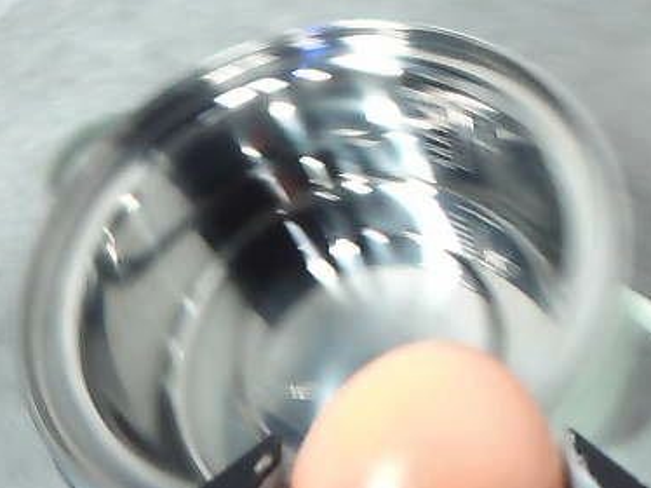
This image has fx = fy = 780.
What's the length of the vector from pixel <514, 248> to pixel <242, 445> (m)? 0.162 m.
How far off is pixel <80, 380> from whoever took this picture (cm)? 32.0 cm.
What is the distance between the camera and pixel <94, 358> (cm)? 33.9 cm.
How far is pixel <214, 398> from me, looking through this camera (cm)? 39.5 cm.
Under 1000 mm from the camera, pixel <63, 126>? Yes.
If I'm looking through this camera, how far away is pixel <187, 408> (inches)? 15.2 in.
